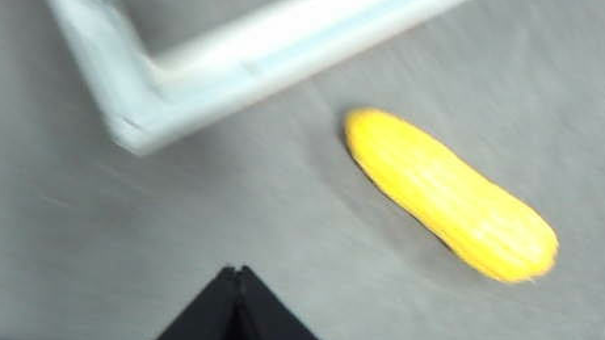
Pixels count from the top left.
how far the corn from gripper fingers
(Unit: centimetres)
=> About 23.5 cm from the corn.
